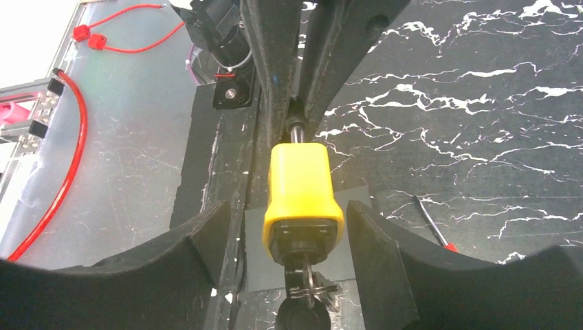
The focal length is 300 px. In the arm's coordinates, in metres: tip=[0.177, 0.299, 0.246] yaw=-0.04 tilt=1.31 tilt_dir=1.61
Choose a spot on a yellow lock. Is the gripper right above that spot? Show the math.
Yellow lock: pixel (304, 211)
Going straight down, the gripper lands at: (338, 256)
Error right in the picture ≈ 0.025 m (as if seen from straight overhead; perspective puts the point's pixel left of the landing spot)
Error up in the picture ≈ -0.018 m (as if seen from straight overhead; perspective puts the point's pixel above the landing spot)
Picture right, in the arm's axes = (cos(yaw), sin(yaw)) = (cos(-0.04), sin(-0.04)) = (0.999, -0.040)
Picture up, in the arm's axes = (-sin(yaw), cos(yaw)) = (0.040, 0.999)
Move = error right × picture right + error up × picture up = 0.025 × (0.999, -0.040) + (-0.018) × (0.040, 0.999) = (0.024, -0.019) m
Goal = tip + move = (0.177, 0.299) + (0.024, -0.019) = (0.201, 0.280) m
Length of the move = √(0.024² + (-0.019)²) = 0.031 m
Lined up (within 0.02 m)? 0.031 ≥ 0.02, so no
